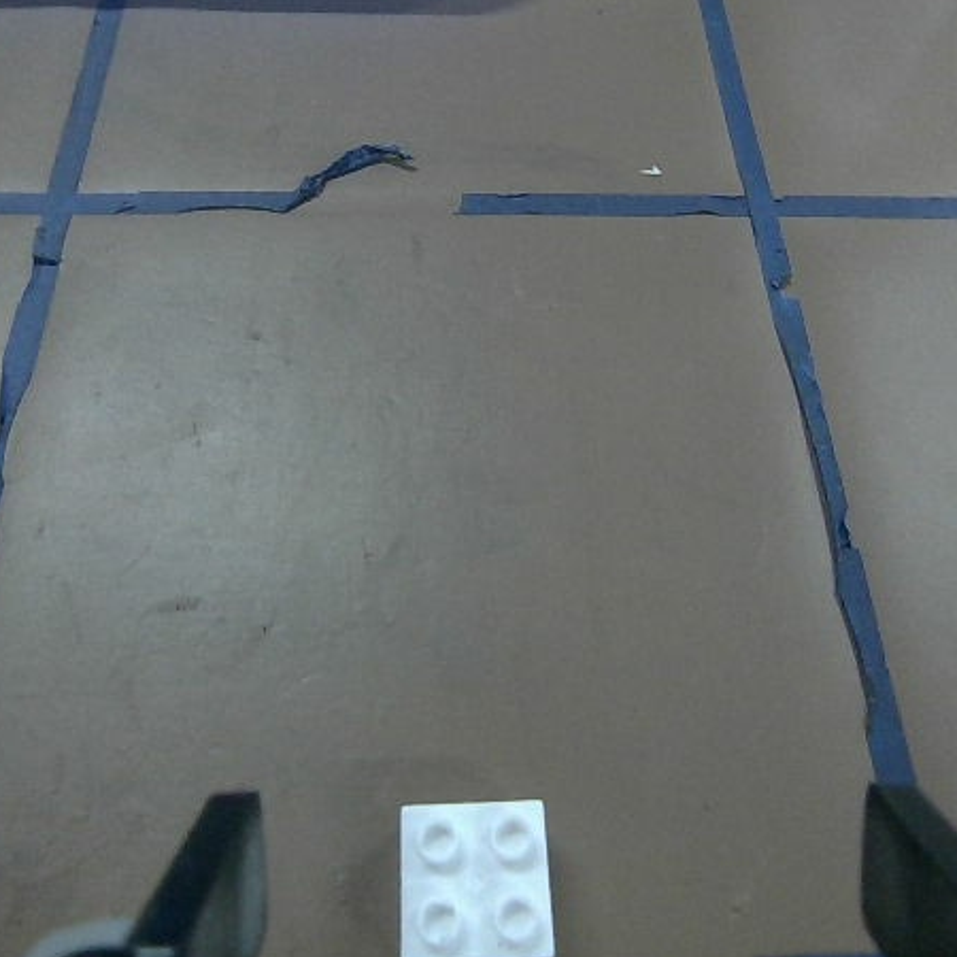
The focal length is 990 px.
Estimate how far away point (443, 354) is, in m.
0.31
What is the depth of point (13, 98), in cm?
36.0
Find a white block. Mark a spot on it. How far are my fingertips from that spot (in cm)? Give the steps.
Where the fingertips would meet: pixel (557, 813), depth: about 16.0 cm
White block: pixel (473, 860), depth: about 21.3 cm
Forward = object depth - fingertip depth = 21.3 - 16.0 = 5.3 cm
Right of the fingertips: about -1.4 cm
Down from the fingertips: about 2.9 cm
Distance = sqrt(forward^2 + right^2 + down^2) = sqrt(5.3^2 + (-1.4)^2 + 2.9^2) = 6.2 cm
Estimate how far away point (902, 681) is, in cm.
26.0
